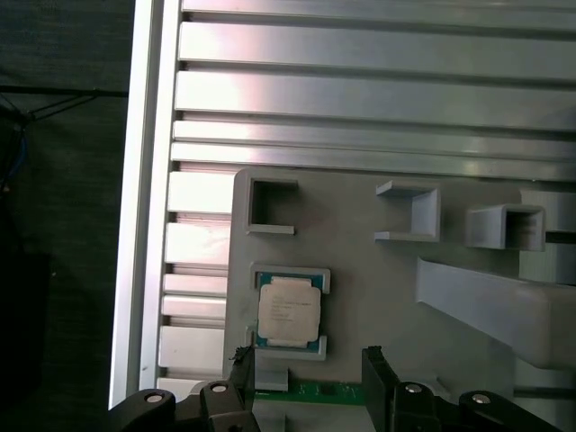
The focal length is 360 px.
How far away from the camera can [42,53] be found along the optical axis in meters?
1.147

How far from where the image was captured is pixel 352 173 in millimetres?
277

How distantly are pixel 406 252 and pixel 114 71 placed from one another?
1193 millimetres

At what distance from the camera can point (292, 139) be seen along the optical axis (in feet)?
0.909

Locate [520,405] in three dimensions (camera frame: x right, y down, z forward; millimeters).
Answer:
(177, 141, 267)

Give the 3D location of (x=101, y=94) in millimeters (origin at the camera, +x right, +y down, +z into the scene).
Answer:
(-543, -369, 1040)

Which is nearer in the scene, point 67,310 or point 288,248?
point 288,248

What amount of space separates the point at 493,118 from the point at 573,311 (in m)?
0.195

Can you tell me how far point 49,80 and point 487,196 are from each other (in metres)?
1.341

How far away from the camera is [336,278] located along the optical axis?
266mm

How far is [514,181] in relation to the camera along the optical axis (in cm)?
27.5

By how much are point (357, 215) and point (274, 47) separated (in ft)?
0.482

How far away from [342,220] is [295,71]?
123 mm

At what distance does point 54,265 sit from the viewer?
3.668ft

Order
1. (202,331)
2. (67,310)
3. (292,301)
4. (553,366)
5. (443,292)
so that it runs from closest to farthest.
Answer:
1. (553,366)
2. (443,292)
3. (292,301)
4. (202,331)
5. (67,310)

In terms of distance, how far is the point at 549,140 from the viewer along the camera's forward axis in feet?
0.902

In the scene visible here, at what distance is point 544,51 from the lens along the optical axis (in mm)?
275

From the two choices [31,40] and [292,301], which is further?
[31,40]

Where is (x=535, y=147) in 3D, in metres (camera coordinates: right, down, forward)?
(0.193, -0.056, 0.274)

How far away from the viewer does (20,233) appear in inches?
44.34

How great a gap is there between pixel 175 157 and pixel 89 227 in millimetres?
1003

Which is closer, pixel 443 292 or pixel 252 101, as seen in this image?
pixel 443 292

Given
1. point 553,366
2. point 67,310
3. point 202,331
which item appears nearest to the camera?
point 553,366
